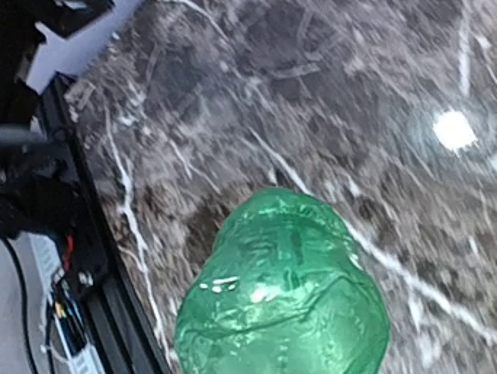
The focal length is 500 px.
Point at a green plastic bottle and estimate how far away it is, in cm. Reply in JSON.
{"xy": [282, 320], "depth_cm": 11.2}
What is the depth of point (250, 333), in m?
0.111
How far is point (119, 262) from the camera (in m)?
0.461
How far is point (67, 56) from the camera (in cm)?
59.5
